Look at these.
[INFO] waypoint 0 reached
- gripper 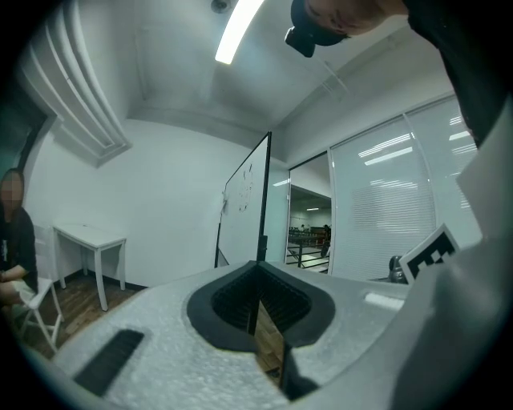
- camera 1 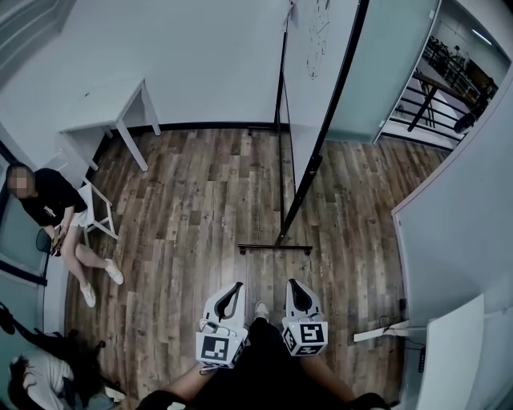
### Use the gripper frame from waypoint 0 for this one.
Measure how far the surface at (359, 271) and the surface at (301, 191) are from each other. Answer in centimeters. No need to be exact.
185 cm

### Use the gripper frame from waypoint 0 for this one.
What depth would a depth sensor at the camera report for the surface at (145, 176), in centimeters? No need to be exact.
133 cm

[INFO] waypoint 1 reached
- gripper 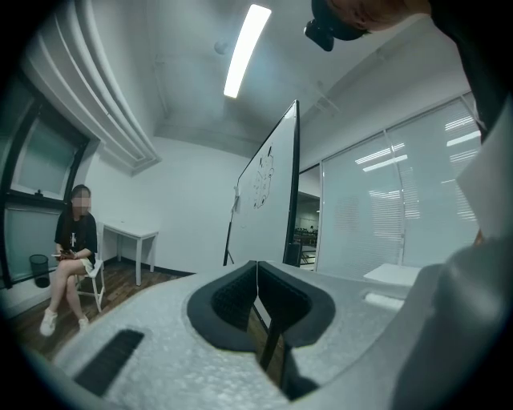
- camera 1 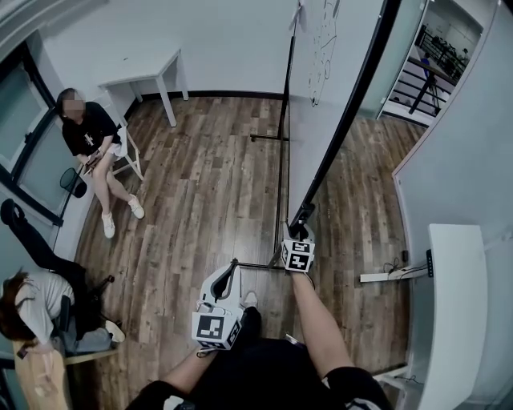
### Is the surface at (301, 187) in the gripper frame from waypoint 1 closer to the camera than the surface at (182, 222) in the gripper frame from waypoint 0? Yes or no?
no

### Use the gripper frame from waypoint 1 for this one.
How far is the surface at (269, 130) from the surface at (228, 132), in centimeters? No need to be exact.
105 cm

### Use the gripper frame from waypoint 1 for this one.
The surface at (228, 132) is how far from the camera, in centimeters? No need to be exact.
252 cm

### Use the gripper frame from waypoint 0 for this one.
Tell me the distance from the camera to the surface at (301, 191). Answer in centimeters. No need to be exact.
253 cm

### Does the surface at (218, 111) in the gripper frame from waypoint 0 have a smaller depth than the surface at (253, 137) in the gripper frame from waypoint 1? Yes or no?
yes

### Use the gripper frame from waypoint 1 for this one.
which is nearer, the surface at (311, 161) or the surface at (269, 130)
the surface at (311, 161)

